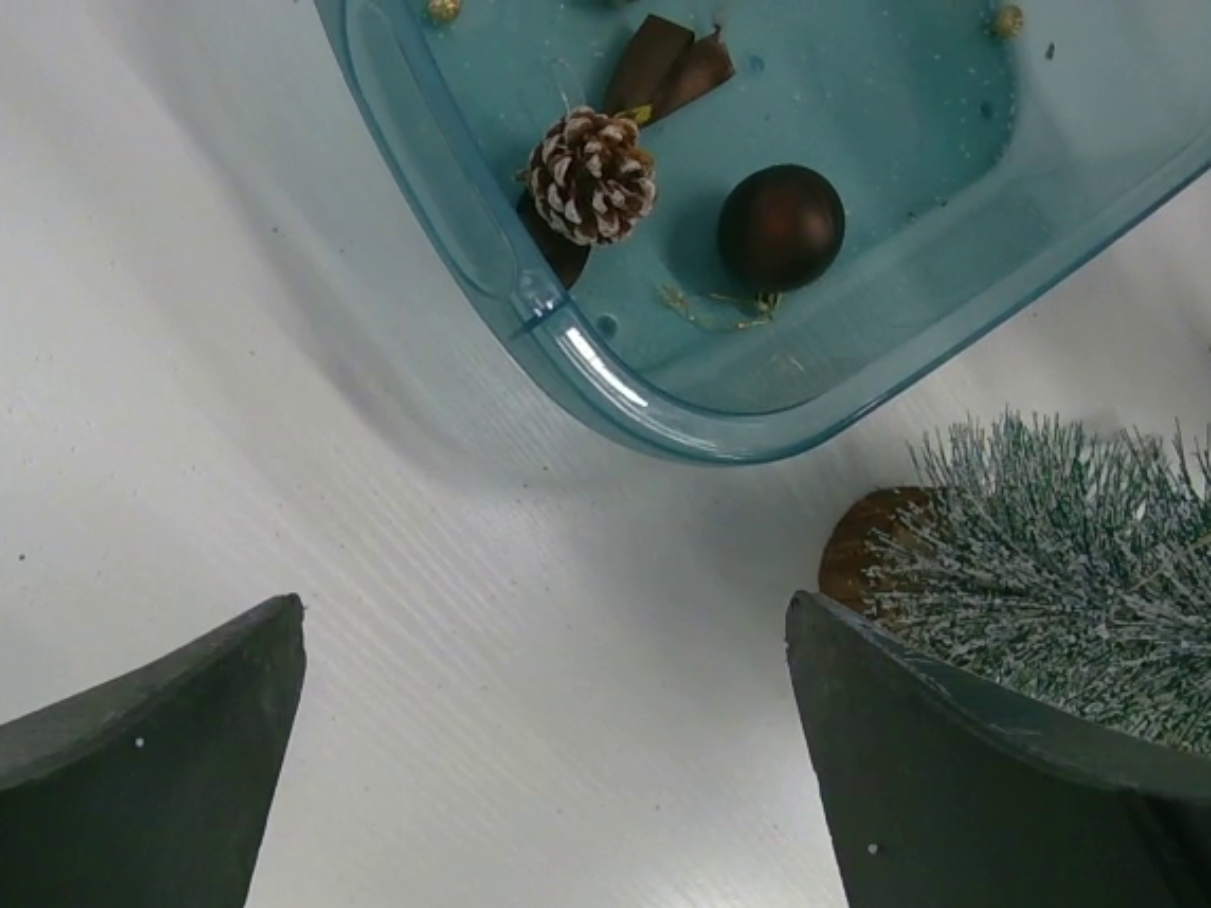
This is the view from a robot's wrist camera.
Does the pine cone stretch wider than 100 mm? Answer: no
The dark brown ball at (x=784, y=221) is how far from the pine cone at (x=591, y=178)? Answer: roughly 75 mm
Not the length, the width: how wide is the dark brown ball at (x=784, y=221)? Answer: roughly 46 mm
